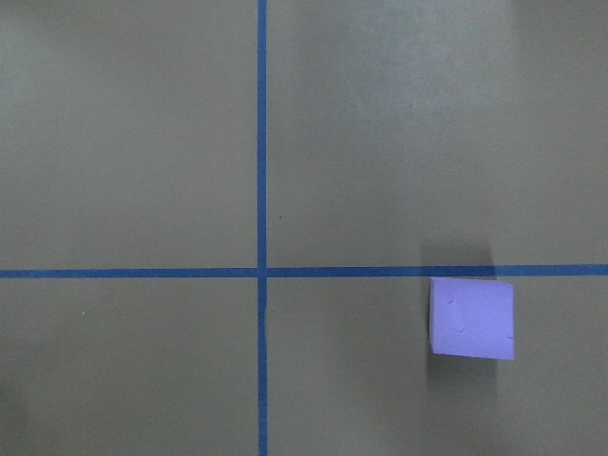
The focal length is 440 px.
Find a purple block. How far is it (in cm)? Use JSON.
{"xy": [471, 311], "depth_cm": 35.5}
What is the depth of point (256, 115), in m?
0.472
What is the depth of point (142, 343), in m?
0.479
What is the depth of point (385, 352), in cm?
42.4
